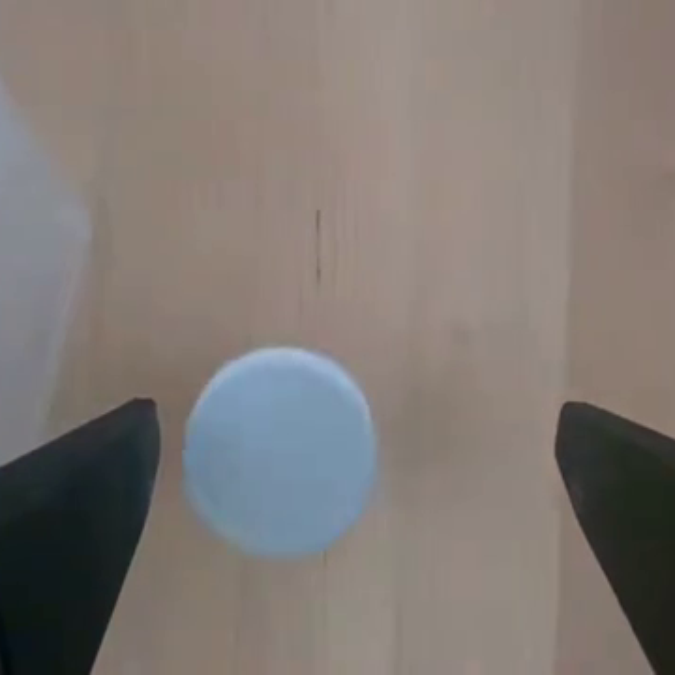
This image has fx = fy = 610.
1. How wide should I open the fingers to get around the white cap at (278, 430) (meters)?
0.035
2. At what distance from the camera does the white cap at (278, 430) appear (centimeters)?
11.0
